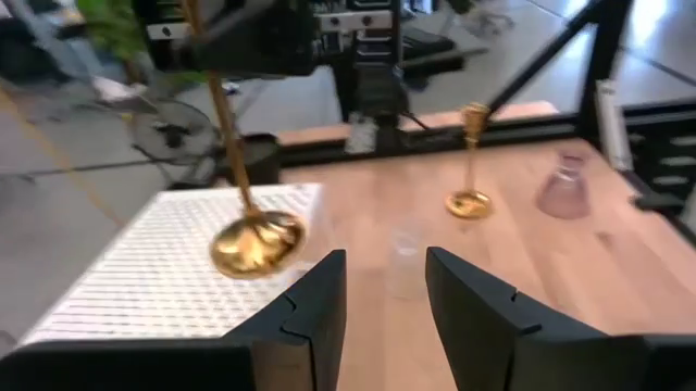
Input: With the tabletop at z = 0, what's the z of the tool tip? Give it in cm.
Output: 28.1 centimetres
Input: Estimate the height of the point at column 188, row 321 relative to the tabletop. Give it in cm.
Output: 13.7 centimetres
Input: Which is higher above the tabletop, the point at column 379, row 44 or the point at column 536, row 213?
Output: The point at column 379, row 44
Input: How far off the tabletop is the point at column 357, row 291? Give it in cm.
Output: 0.0 centimetres
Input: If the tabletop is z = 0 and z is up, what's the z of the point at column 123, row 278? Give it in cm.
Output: 13.6 centimetres
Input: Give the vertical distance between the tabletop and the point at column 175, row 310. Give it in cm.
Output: 13.7 centimetres
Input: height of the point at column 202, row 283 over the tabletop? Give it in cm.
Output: 13.7 centimetres
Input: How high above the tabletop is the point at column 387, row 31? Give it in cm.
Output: 31.2 centimetres
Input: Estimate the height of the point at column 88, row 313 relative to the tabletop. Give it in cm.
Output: 13.7 centimetres
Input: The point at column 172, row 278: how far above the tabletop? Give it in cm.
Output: 13.6 centimetres
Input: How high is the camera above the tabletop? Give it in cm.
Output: 36.3 centimetres
